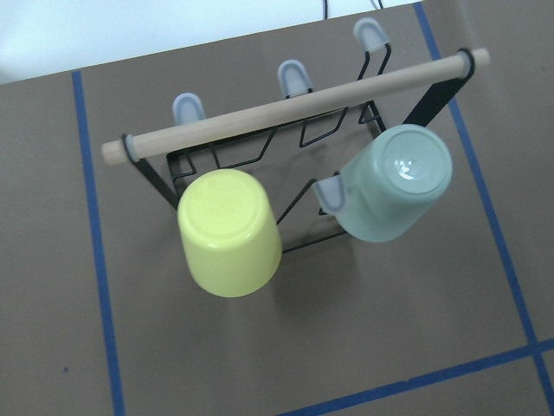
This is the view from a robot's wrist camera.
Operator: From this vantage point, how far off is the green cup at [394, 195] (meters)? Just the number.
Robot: 0.259
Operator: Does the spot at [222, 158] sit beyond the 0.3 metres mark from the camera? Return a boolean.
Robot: true
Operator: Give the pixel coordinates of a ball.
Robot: not in view
